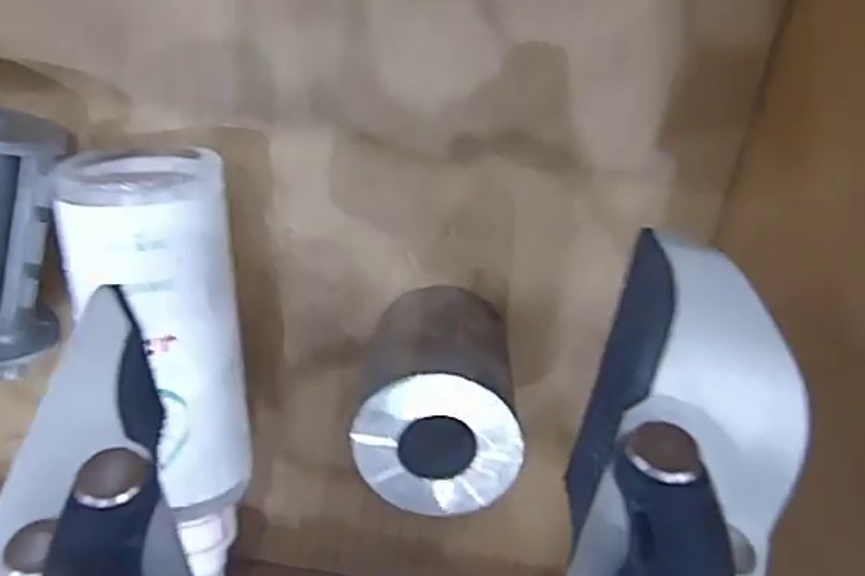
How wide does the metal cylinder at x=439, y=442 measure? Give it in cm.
3.4 centimetres.
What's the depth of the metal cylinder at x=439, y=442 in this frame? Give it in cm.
16.5 centimetres.
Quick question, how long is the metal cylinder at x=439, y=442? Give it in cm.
5.6 centimetres.
